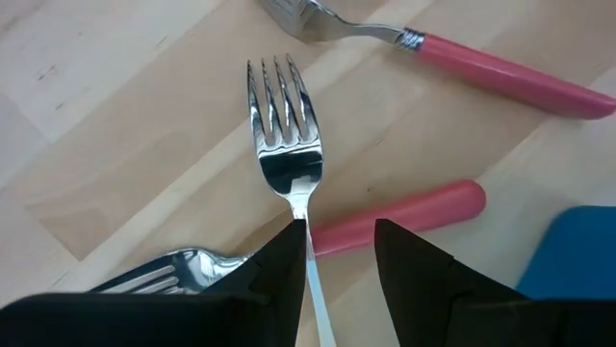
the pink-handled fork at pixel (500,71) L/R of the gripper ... Right
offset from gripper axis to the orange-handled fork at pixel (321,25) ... Left: 0.5 cm; up: 7.2 cm
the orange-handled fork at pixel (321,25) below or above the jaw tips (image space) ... Above
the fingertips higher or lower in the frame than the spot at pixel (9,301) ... Higher
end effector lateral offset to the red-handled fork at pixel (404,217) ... Right: 3.4 cm
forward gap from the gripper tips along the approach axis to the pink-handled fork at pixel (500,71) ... 4.9 cm
